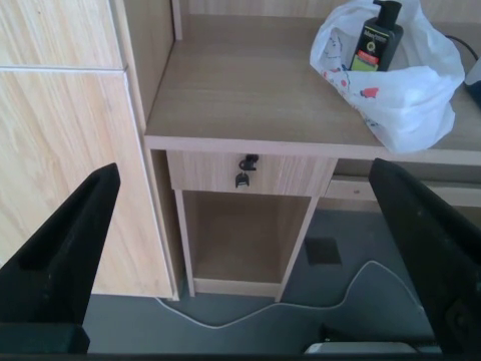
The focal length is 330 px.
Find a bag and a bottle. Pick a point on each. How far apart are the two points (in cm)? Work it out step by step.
Bag: pixel (400, 96), depth ≈ 45.4 cm
Bottle: pixel (380, 36), depth ≈ 56.2 cm
Gap in the image plane ≈ 13.7 cm
Depth gap = 56.2 − 45.4 = 10.8 cm
Total distance = √(gap in the image plane² + depth gap²) = √(13.7² + 10.8²) = 17.4 cm
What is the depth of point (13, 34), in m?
0.403
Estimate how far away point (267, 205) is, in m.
1.112
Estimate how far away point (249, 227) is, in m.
1.062
